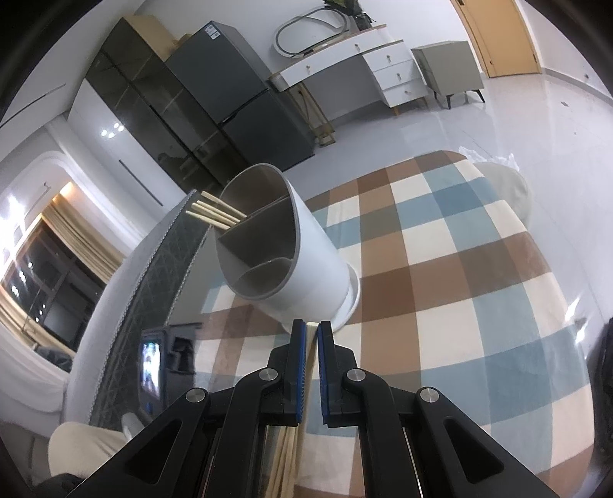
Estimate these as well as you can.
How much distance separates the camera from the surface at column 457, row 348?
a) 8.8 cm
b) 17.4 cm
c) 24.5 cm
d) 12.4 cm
b) 17.4 cm
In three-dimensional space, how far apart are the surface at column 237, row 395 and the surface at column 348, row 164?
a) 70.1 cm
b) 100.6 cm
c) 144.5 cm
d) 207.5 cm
c) 144.5 cm
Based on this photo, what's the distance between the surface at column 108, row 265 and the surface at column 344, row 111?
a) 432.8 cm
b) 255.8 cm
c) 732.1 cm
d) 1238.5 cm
a) 432.8 cm
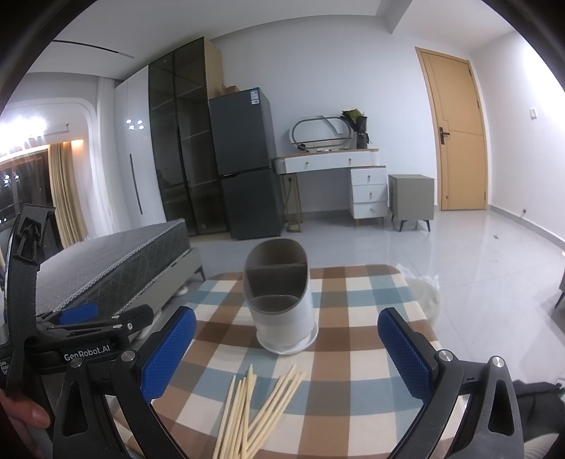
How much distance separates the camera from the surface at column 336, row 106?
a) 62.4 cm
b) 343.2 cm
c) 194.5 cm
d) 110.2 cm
c) 194.5 cm
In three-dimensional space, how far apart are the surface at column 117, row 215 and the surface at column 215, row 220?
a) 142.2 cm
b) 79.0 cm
a) 142.2 cm
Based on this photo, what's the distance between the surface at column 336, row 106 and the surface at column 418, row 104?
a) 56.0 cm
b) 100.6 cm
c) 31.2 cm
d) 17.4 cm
b) 100.6 cm
